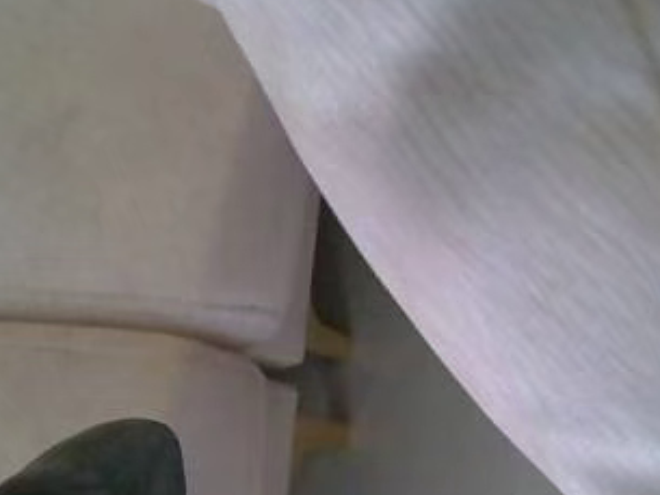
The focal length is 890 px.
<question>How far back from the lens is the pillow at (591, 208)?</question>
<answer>Estimated at 9.9 cm.</answer>
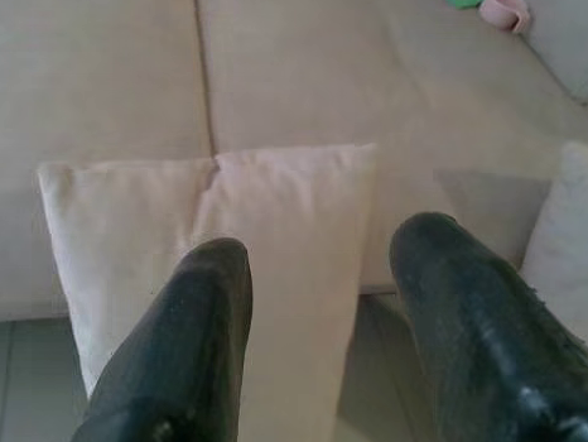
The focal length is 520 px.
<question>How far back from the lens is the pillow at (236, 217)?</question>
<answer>Estimated at 43.2 cm.</answer>
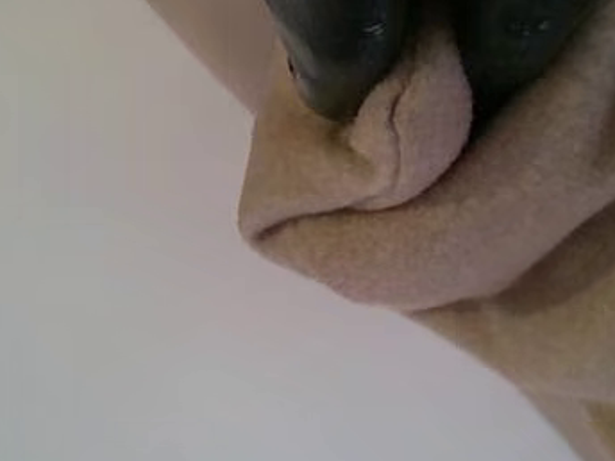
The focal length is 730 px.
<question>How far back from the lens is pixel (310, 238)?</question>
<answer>Estimated at 9.3 cm.</answer>
